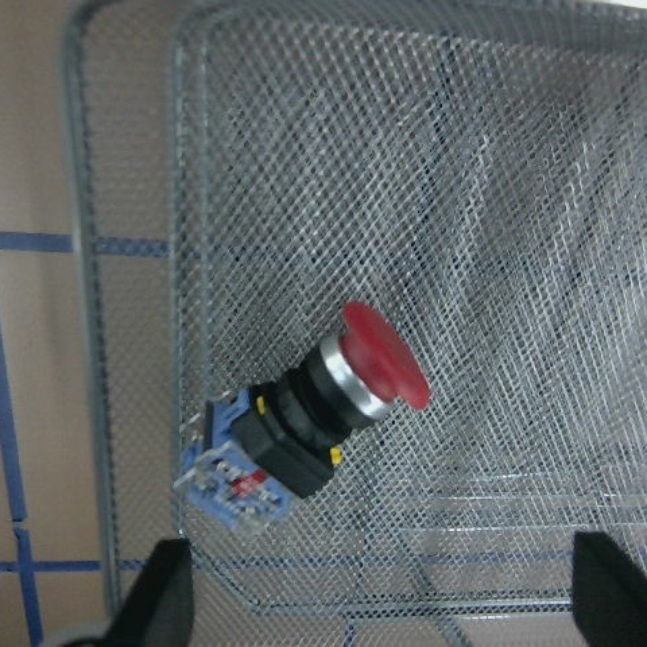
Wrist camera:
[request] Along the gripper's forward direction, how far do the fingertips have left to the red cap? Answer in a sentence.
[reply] The forward distance from the fingertips along the tool axis to the red cap is 0.047 meters.
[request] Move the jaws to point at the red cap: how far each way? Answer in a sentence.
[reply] Getting the TCP in line with the red cap takes 0.003 meters to the right and 0.042 meters up.
